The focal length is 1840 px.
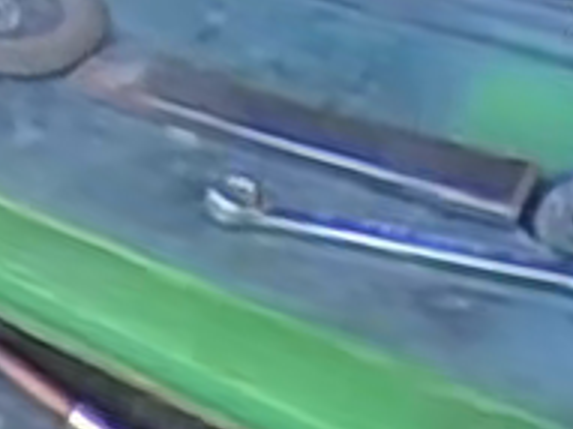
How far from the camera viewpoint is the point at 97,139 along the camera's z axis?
0.56 m

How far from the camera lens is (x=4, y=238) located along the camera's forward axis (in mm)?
530

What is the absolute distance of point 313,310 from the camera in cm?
50.3

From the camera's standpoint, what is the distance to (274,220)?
0.53m

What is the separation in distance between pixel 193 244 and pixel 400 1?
0.14m

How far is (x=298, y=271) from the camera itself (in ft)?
1.69

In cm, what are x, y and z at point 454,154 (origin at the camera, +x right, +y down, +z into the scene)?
(5.1, -1.8, 56.0)

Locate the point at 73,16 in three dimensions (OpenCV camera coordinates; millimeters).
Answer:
(-71, -66, 606)

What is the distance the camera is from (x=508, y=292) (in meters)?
0.52

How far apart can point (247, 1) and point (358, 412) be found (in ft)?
0.57

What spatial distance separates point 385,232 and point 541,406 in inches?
3.09

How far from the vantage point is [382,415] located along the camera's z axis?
499mm

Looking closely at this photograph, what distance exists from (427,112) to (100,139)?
0.340 ft

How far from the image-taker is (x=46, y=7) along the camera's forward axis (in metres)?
0.61

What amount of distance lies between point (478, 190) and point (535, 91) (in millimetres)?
58

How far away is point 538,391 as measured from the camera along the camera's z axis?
484mm

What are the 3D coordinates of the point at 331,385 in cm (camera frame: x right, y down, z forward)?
(1.2, 4.6, 50.1)

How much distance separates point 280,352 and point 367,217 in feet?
0.18
